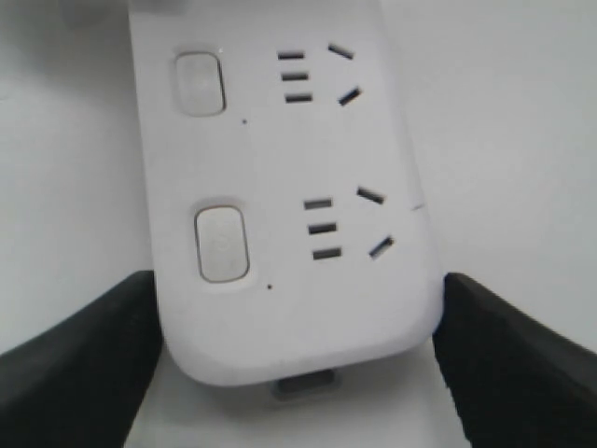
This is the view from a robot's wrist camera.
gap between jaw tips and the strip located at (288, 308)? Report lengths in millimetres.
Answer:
25 mm
